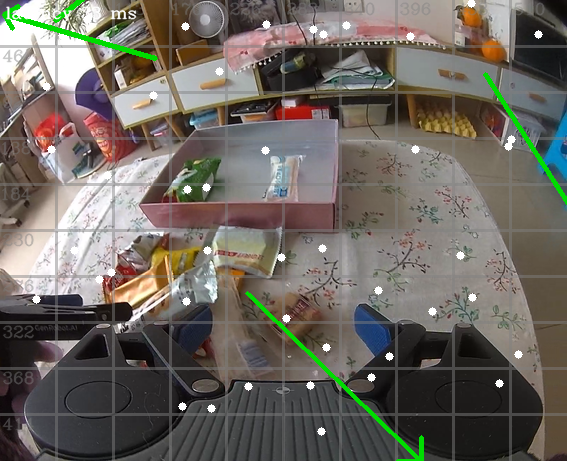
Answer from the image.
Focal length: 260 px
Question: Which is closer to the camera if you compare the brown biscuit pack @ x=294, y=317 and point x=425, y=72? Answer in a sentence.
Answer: Of the brown biscuit pack @ x=294, y=317 and point x=425, y=72, the lower depth value goes to the brown biscuit pack @ x=294, y=317.

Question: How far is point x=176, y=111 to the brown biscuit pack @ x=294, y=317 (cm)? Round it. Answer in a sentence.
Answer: The direct distance between point x=176, y=111 and the brown biscuit pack @ x=294, y=317 works out to 119 centimeters.

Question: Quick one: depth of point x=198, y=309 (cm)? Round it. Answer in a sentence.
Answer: Relative to the camera, point x=198, y=309 sits at a depth of 12 centimeters.

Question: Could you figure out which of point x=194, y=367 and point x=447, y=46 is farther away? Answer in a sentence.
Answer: Ranking point x=194, y=367 and point x=447, y=46 by depth, the farther comes out as point x=447, y=46.

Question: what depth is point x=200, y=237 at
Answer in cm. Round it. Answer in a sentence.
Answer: In camera coordinates, point x=200, y=237 has a depth of 32 centimeters.

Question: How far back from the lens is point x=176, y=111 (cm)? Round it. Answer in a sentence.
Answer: Point x=176, y=111 appears at a camera distance of 105 centimeters.

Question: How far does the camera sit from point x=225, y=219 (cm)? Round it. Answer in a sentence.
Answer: Relative to the camera, point x=225, y=219 sits at a depth of 31 centimeters.

